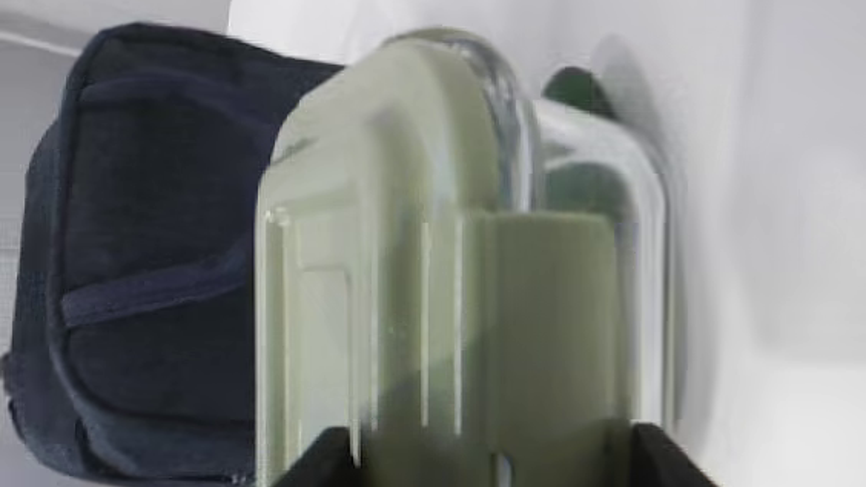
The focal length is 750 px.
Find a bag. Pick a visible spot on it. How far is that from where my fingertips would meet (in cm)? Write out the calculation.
Where the fingertips would meet: pixel (487, 475), depth ~ 12.1 cm
Bag: pixel (131, 383), depth ~ 31.6 cm
Ahead = object depth - fingertip depth = 31.6 - 12.1 = 19.5 cm
Right of the fingertips ~ -15.0 cm
Down from the fingertips ~ 0.2 cm
Distance = sqrt(ahead**2 + right**2 + down**2) = sqrt(19.5**2 + (-15.0)**2 + 0.2**2) = 24.6 cm
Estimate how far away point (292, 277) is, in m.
0.15
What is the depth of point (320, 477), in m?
0.10
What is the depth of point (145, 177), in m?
0.34
